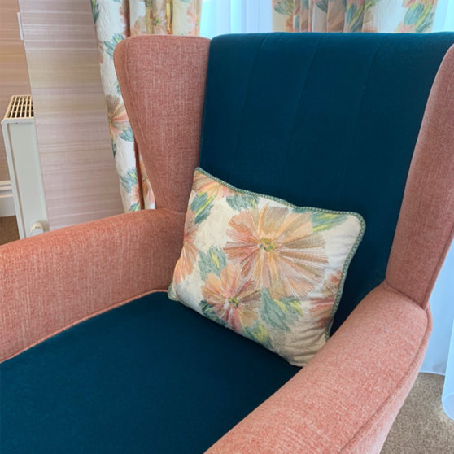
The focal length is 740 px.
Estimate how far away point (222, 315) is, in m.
1.656
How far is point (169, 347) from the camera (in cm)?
162.0
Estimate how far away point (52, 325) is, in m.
1.720
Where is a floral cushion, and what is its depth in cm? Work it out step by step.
Location: (264, 266)
Edge pixels: (186, 220), (336, 307)
Span in the image = √((336 - 186)² + (307 - 220)²) = 173 px
True span ≈ 37.0 cm
Distance from the camera = focal length · true span / span in the image = 740 · 37.0 / 173 = 158.3 cm
